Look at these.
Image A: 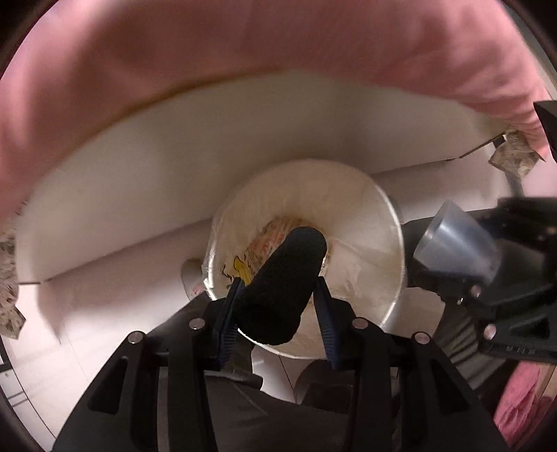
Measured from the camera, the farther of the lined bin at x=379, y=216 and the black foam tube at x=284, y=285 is the lined bin.
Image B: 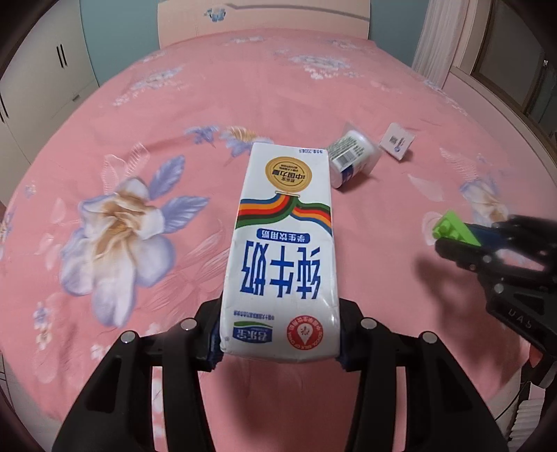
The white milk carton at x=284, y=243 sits 9.6 cm from the camera.
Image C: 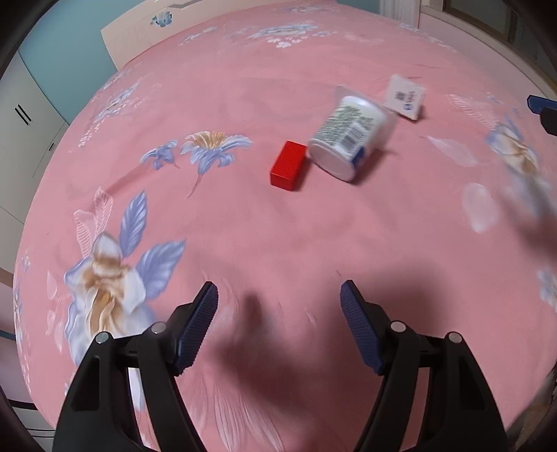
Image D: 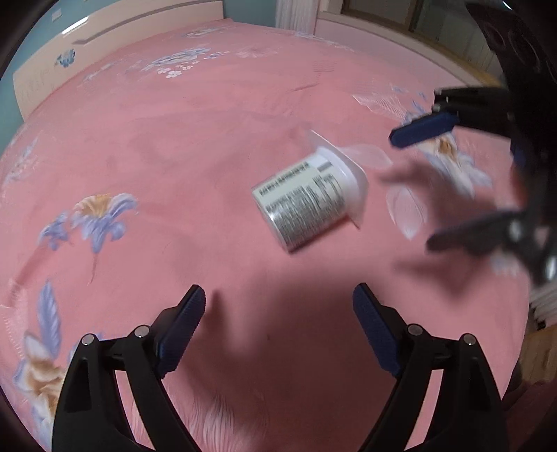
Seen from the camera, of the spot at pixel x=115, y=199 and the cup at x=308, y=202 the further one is the spot at pixel x=115, y=199.
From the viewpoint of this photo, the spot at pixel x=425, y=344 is 6.0 cm away.
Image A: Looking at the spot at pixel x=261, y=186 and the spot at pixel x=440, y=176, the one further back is the spot at pixel x=440, y=176.
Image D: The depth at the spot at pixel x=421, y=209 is 17.5 cm.
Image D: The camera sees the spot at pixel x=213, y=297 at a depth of 13.0 cm.
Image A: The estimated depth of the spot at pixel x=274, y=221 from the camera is 49.2 cm.
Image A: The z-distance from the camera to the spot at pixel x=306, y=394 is 30.8 cm.
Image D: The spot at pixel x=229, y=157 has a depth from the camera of 19.3 cm.
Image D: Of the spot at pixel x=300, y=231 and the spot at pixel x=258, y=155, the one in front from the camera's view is the spot at pixel x=300, y=231.
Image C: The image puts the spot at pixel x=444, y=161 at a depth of 16.7 cm.
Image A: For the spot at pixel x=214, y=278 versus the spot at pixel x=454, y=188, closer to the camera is the spot at pixel x=214, y=278.
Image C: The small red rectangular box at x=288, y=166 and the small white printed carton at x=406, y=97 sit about 16.9 cm from each other.
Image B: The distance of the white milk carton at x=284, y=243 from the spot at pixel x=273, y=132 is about 25.5 cm.
